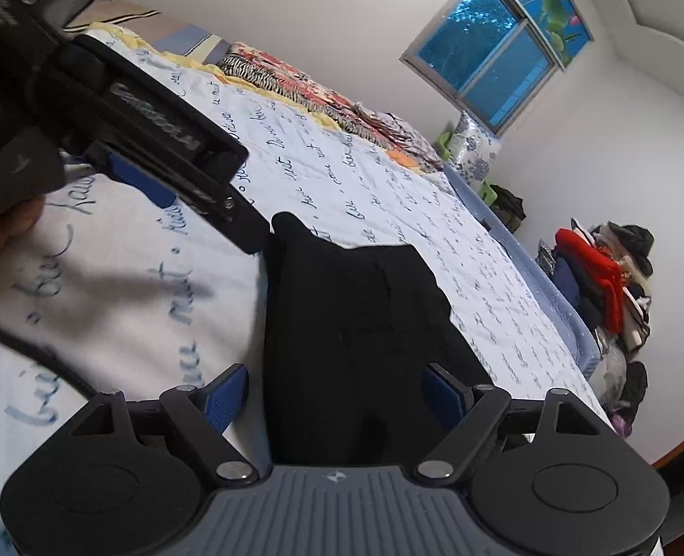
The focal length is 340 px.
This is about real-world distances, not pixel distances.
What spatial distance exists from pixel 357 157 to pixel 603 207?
100.21 inches

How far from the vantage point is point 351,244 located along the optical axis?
31.9 centimetres

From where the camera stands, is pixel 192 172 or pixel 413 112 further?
pixel 413 112

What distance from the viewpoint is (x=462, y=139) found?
2.177 metres

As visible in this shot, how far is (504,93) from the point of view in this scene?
2.237 m

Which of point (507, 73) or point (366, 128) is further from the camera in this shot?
point (507, 73)

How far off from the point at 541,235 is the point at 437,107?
1339 millimetres

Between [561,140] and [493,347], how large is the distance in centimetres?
305.9

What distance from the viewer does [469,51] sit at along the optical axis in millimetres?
1953

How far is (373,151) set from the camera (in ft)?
2.461

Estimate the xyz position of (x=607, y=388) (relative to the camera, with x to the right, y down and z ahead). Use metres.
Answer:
(1.510, 0.605, 1.432)

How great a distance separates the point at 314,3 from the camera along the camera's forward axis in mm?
1533

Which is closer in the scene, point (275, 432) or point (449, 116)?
point (275, 432)

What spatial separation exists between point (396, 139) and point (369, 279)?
1087mm

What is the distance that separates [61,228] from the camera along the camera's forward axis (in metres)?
0.133

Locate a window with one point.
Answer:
(496, 60)

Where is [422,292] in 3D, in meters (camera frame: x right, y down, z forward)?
(0.065, 0.012, 0.269)

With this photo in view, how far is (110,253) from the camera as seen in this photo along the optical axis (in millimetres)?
152
